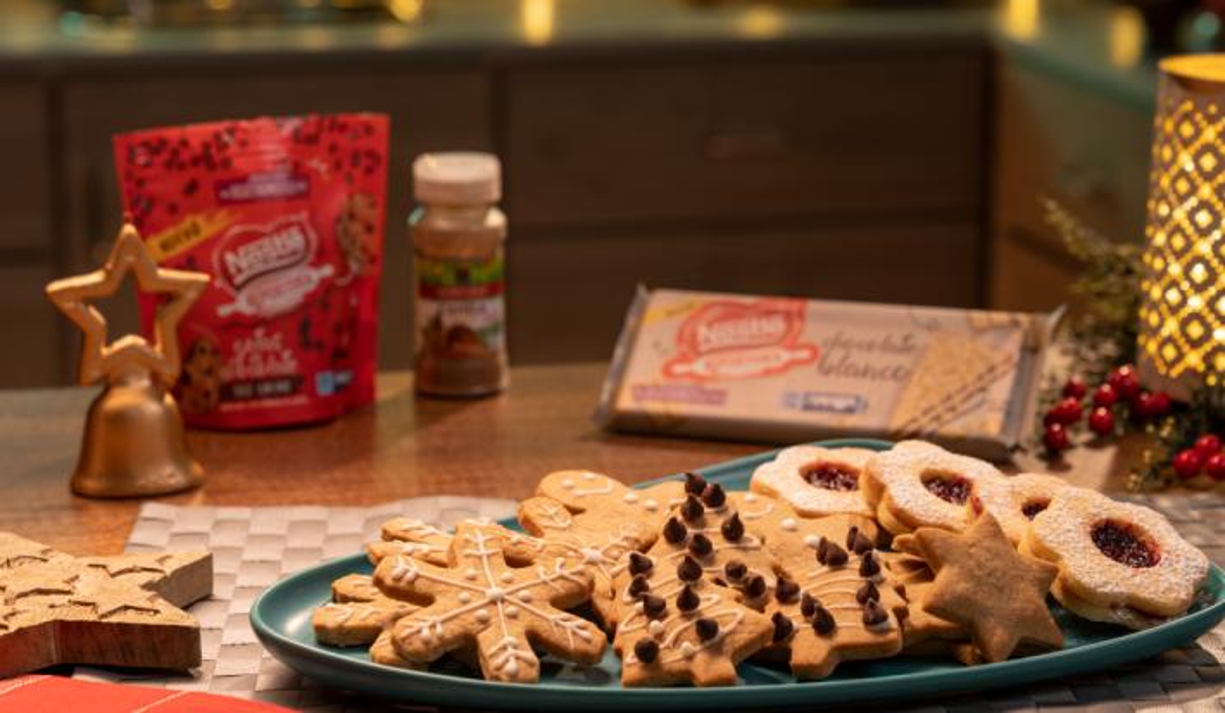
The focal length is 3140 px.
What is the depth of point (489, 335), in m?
1.505
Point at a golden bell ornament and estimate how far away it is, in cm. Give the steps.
Pixel: (130, 380)
Endpoints: (126, 225), (137, 494)
Size in the image = √((137 - 126)² + (494 - 225)²) = 269 px
Physical size ≈ 11.6 cm
Distance = focal length × physical size / size in the image = 3140 × 11.6 / 269 = 135.4 cm
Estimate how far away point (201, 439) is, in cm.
144.6
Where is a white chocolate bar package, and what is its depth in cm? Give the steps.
Pixel: (825, 372)
Endpoints: (615, 365), (1039, 378)
Size in the image = √((1039 - 615)² + (378 - 365)²) = 424 px
Physical size ≈ 19.6 cm
Distance = focal length × physical size / size in the image = 3140 × 19.6 / 424 = 145.2 cm
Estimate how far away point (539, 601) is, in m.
1.134
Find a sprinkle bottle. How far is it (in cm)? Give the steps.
Pixel: (459, 275)
Endpoints: (456, 154), (461, 396)
Size in the image = √((461 - 456)² + (396 - 154)²) = 242 px
Physical size ≈ 11.5 cm
Distance = focal length × physical size / size in the image = 3140 × 11.5 / 242 = 149.2 cm
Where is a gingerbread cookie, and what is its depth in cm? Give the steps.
Pixel: (490, 606)
Endpoints: (378, 586), (603, 632)
Size in the image = √((603 - 378)² + (632 - 586)²) = 230 px
Physical size ≈ 8.2 cm
Distance = focal length × physical size / size in the image = 3140 × 8.2 / 230 = 111.9 cm
